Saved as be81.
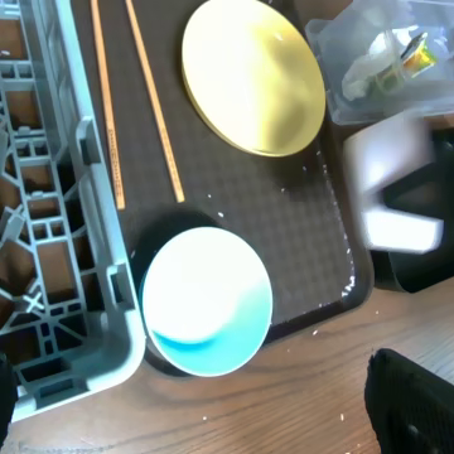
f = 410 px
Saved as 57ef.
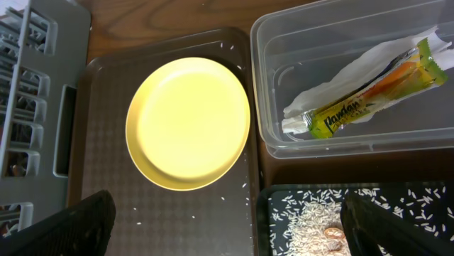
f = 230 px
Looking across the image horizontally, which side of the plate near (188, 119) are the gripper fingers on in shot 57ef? right
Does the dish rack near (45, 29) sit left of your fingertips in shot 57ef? yes
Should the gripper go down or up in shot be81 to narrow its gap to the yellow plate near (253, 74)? up
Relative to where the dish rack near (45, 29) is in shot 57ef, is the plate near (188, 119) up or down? down
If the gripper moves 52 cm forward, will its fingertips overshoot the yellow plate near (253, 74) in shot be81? yes
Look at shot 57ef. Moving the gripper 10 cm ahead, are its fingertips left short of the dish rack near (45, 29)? yes
